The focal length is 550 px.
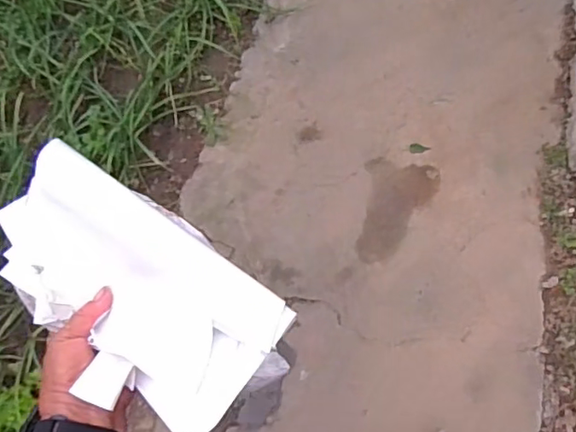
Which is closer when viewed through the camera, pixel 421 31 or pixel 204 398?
pixel 204 398

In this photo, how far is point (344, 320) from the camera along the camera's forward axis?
129.8 cm

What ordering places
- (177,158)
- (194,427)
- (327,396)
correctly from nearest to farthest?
1. (194,427)
2. (327,396)
3. (177,158)

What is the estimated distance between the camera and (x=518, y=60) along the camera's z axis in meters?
1.57

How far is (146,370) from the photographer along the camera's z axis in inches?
16.54

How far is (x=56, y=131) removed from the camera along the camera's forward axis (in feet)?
4.53

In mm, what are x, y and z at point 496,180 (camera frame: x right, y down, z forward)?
(547, -89, 1425)

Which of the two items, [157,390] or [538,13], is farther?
[538,13]

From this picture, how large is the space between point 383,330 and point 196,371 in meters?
0.92

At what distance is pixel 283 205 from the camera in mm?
1413

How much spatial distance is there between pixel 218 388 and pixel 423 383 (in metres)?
0.92

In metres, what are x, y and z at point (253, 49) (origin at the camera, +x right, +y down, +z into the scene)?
(-0.098, -0.477, 1.616)

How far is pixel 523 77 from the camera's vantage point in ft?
5.08

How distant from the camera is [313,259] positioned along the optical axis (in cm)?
137.2

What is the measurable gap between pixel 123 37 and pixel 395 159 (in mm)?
827

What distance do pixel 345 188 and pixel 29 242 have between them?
1.03 m

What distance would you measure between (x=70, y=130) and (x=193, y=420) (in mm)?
1141

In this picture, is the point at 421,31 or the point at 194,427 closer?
the point at 194,427

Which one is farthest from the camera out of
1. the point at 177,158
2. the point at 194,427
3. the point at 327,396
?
the point at 177,158

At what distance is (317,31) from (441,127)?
46.9 centimetres

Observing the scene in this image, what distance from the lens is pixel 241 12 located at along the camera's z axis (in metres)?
1.65

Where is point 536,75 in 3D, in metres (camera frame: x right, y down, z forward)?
(0.702, -0.391, 1.541)

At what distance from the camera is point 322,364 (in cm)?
125.7
